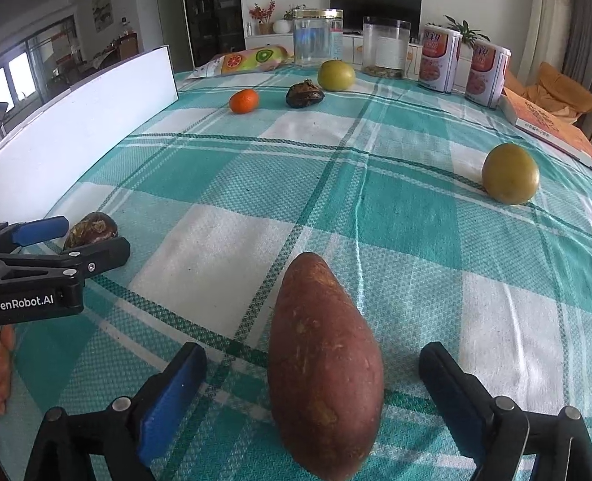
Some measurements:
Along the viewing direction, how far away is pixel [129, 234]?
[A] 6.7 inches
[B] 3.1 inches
[A]
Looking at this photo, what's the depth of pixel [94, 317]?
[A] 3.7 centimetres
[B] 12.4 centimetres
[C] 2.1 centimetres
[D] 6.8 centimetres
[B]
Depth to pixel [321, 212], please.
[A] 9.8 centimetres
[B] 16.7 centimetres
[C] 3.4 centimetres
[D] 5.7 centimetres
[B]
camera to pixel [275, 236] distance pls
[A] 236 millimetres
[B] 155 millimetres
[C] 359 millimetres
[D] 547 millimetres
[B]
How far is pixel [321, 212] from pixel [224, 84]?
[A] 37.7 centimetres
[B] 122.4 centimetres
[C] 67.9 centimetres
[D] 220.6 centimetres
[A]
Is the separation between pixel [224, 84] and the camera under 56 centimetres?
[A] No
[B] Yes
[B]
